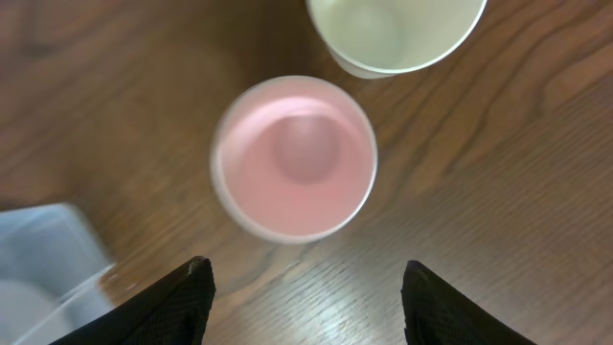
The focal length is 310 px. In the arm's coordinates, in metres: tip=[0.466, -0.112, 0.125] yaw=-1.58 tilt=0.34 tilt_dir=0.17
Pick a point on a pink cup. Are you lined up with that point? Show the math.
Pink cup: at (294, 152)
Going straight down, the gripper lands at: (310, 234)
Offset right in the picture ~ -0.016 m
Offset up in the picture ~ 0.035 m
Picture right, in the arm's axes = (cos(yaw), sin(yaw)) = (cos(-1.58), sin(-1.58)) = (-0.009, -1.000)
Picture up, in the arm's axes = (-sin(yaw), cos(yaw)) = (1.000, -0.009)
Move = offset right * picture right + offset up * picture up = -0.016 * (-0.009, -1.000) + 0.035 * (1.000, -0.009) = (0.035, 0.016) m
Goal = tip + move = (0.466, -0.112) + (0.035, 0.016) = (0.501, -0.096) m
Length of the move = sqrt(0.035**2 + 0.016**2) = 0.038 m
Lined up (within 0.02 m)? 0.038 >= 0.02, so no
